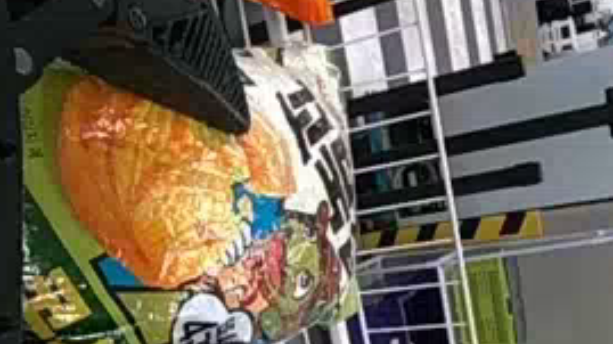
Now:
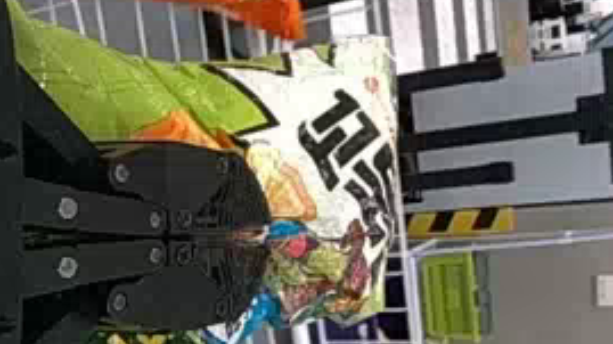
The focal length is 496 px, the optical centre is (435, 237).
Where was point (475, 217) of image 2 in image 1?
[502, 222]
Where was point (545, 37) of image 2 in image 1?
[555, 38]
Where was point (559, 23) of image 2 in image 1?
[568, 24]
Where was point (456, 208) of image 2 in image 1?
[483, 214]
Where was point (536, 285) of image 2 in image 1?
[569, 289]
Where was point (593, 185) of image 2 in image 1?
out of view
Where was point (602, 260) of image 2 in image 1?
out of view
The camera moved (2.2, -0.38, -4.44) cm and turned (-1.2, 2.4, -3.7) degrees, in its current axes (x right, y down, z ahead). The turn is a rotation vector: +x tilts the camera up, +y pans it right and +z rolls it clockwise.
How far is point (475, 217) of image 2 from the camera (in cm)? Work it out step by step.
Match in image 1: (502, 222)
Lens distortion: small
With the camera's turn undone = (502, 222) rotated by (1.2, -2.4, 3.7) degrees = (482, 215)
Shift in x = 482 - 475 = 7 px, too small to triangulate
Depth by eye ~ 207.4 cm
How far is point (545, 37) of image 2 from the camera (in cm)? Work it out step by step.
Match in image 1: (555, 38)
Lens distortion: small
With the camera's turn undone = (555, 38) rotated by (1.2, -2.4, 3.7) degrees = (547, 35)
Shift in x = 547 - 545 = 2 px, too small to triangulate
Depth by eye ~ 920.5 cm
